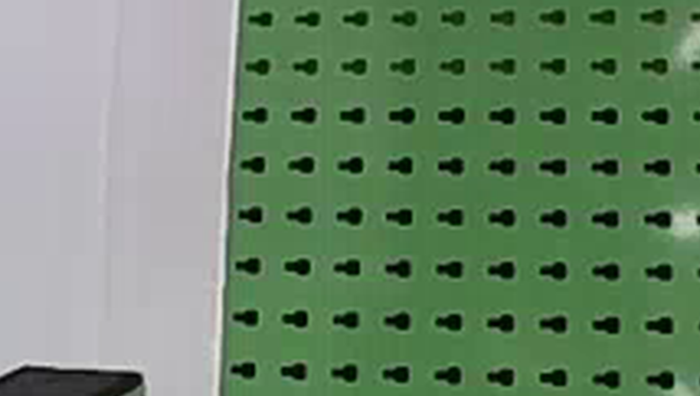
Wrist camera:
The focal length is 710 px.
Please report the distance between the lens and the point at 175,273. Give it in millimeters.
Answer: 663 millimeters
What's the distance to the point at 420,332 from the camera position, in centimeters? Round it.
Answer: 70 centimeters
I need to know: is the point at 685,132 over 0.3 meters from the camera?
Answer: yes
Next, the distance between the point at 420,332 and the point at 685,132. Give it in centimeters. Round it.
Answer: 33 centimeters
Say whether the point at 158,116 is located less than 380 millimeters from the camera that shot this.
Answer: no
